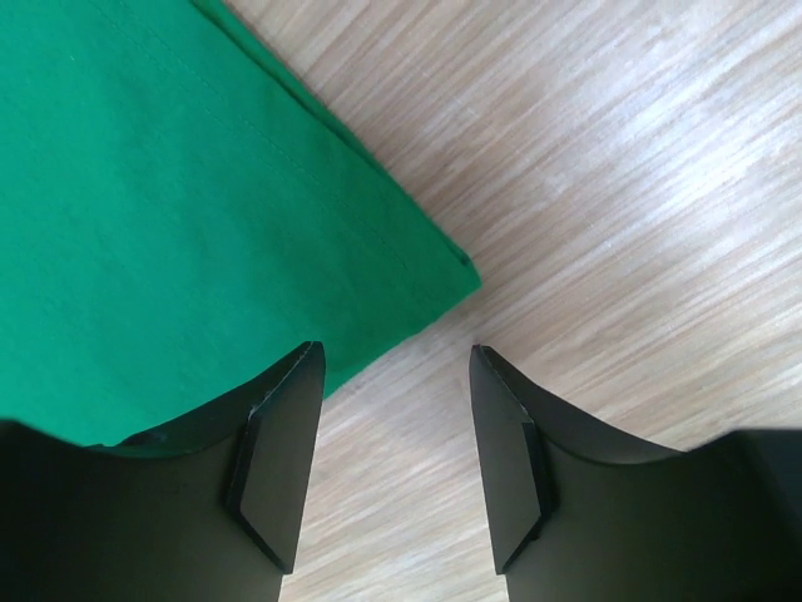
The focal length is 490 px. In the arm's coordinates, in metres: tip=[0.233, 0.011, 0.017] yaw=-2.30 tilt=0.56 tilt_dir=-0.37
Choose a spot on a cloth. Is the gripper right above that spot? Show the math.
Cloth: at (198, 225)
Going straight down, the gripper lands at: (400, 346)
Gap right in the picture: about -0.065 m
Gap up in the picture: about 0.037 m
Picture right, in the arm's axes = (cos(yaw), sin(yaw)) = (cos(-2.30), sin(-2.30)) = (-0.666, -0.746)
Picture up, in the arm's axes = (-sin(yaw), cos(yaw)) = (0.746, -0.666)
Move = gap right * picture right + gap up * picture up = -0.065 * (-0.666, -0.746) + 0.037 * (0.746, -0.666) = (0.071, 0.024) m
Target = tip + move = (0.233, 0.011) + (0.071, 0.024) = (0.304, 0.035) m
Length of the move = sqrt(0.071^2 + 0.024^2) = 0.075 m
Lined up (within 0.02 m)? 0.075 >= 0.02, so no
